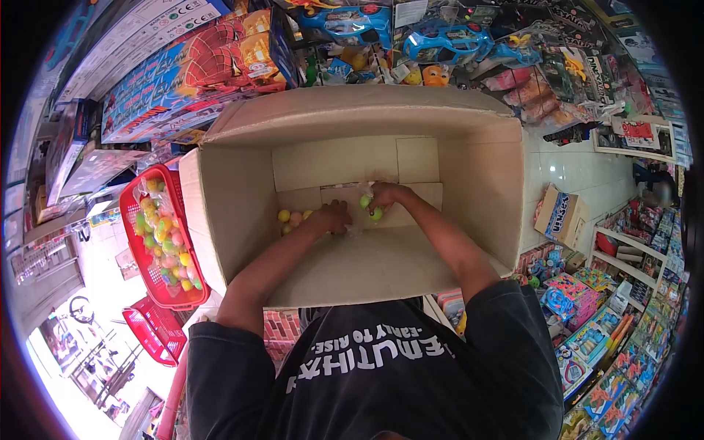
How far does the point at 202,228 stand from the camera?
30.6 centimetres

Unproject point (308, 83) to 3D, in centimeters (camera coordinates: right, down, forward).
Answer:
(-12.7, -39.4, 55.5)

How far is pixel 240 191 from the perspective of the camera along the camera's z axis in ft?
1.539

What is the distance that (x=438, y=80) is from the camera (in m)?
0.636

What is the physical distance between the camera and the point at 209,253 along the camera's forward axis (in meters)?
0.317

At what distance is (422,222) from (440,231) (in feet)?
0.167

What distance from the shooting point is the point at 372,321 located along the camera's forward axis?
29.8 centimetres

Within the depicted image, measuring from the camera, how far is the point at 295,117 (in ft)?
0.867

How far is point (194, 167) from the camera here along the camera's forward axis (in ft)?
0.913

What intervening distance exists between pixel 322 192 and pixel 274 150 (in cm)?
19.4

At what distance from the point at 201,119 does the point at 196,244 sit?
271 mm

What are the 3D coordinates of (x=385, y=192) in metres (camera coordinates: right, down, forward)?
(0.078, -0.068, 0.529)

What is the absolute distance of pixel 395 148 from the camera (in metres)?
0.636

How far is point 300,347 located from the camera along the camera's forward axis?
27.5 centimetres

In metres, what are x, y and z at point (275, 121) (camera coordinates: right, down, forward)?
(-0.102, -0.130, 0.264)

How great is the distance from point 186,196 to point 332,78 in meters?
0.470

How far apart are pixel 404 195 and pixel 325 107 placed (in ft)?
0.898
